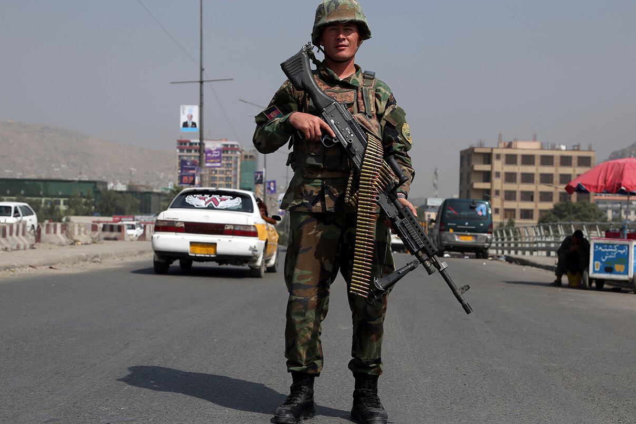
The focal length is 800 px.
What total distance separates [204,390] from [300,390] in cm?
85

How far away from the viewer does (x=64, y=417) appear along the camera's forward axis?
373cm

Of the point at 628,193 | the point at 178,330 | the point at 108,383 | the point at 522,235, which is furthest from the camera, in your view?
the point at 522,235

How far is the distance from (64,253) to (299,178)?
54.9 feet

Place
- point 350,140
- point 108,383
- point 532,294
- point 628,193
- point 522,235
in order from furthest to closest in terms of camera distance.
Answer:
point 522,235 > point 628,193 > point 532,294 > point 108,383 > point 350,140

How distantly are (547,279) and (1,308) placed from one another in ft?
42.3

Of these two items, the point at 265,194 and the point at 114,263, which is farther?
the point at 265,194

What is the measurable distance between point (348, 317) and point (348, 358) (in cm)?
249

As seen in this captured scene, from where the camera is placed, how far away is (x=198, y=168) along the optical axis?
3629cm

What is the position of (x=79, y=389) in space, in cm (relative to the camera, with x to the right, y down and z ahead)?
(-128, 96, 433)

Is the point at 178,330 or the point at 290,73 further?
the point at 178,330

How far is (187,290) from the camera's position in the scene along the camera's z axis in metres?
11.0

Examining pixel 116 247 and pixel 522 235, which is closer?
pixel 116 247

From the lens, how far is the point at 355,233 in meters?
3.72

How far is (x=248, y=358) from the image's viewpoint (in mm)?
5565

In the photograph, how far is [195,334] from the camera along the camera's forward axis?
21.8ft

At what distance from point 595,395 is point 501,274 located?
15.1 m

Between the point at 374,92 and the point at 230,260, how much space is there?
394 inches

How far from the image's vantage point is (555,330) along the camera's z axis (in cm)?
784

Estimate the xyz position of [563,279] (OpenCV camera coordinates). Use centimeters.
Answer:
(569, 156, 1834)

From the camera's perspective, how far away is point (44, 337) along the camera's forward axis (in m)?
6.17

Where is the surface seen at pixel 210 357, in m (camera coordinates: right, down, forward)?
(-0.74, 1.00, 5.54)

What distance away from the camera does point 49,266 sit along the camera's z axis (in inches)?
624
